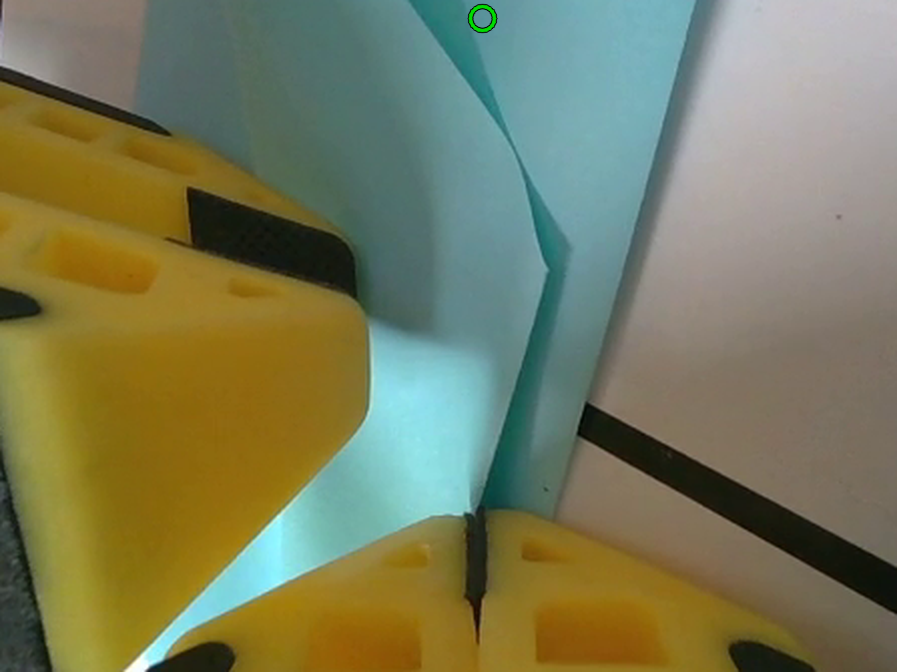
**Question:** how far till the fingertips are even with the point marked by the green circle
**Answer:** Approx. 1.0 inches.

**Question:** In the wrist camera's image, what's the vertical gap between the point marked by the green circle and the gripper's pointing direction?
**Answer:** Up 2.3 inches.

